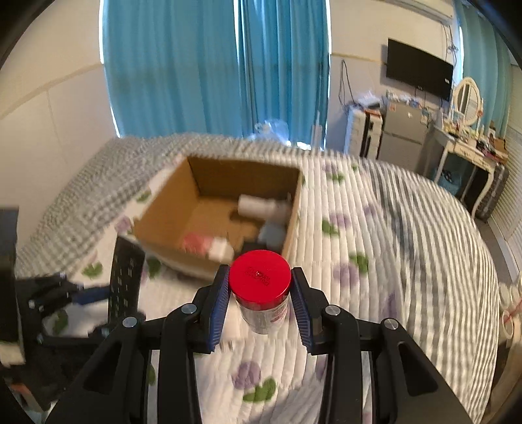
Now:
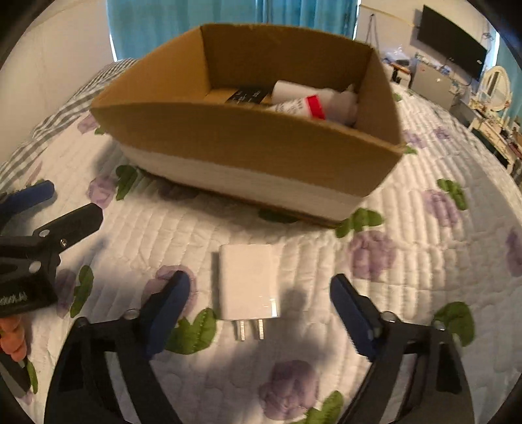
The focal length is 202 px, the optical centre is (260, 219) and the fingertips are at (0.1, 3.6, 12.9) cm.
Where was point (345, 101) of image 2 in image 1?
[283, 207]
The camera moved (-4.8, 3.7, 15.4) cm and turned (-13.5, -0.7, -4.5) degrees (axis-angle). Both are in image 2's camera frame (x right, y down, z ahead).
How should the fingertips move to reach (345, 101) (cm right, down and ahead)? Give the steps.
Same point in image 1: (283, 207)
Lens distortion: too large to triangulate
Depth ≈ 17.8 cm
Right of the camera ≈ 9.3 cm
Down from the camera ≈ -12.8 cm
Offset = (right, down, depth) − fingertips = (9.3, -12.8, 17.8) − (0.1, 3.6, 12.9) = (9.2, -16.4, 4.9) cm
Between the fingers? no
